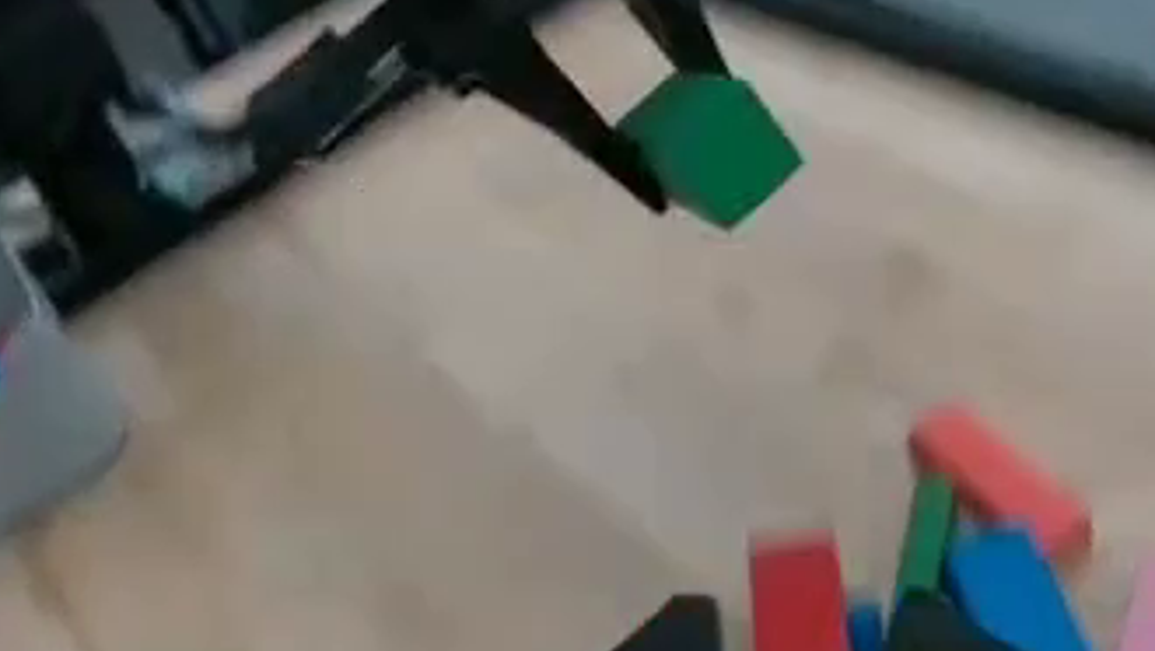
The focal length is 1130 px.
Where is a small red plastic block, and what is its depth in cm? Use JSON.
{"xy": [1006, 484], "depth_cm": 40.7}
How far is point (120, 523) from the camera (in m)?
0.521
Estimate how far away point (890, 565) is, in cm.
41.3
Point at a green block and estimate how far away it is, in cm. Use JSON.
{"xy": [705, 131], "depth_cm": 31.8}
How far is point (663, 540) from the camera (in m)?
0.443
